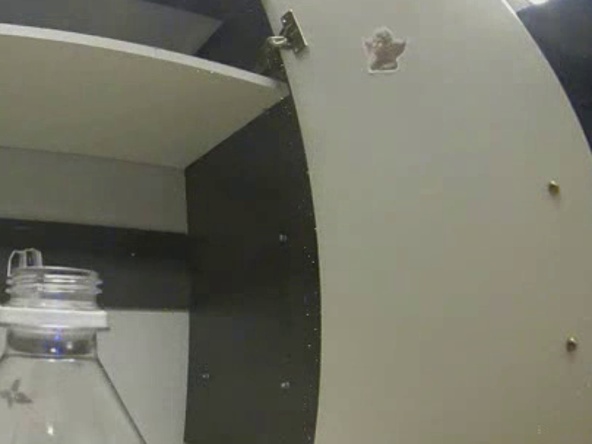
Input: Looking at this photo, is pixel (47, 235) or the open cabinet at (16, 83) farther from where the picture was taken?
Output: Pixel (47, 235).
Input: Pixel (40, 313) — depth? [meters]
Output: Approximately 0.099 m.
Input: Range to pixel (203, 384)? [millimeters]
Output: Approximately 524 mm.
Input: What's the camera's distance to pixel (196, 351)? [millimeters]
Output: Approximately 550 mm.
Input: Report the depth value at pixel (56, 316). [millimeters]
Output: Approximately 100 mm.
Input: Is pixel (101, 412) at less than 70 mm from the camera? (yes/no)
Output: No.
